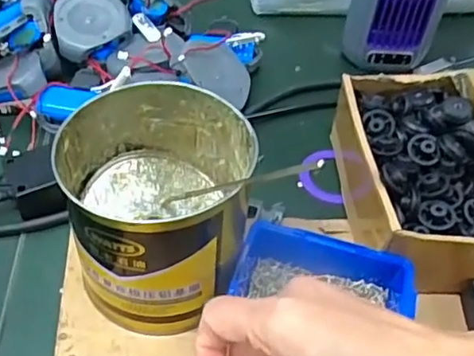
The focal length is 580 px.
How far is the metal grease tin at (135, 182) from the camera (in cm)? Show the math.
Endpoints: (155, 81), (155, 336)
Physical size ≈ 17.2 cm
Size in the image = 336 − 81 = 255 px
Depth = focal length × physical size ÷ size in the image = 580 × 17.2 ÷ 255 = 39.1 cm
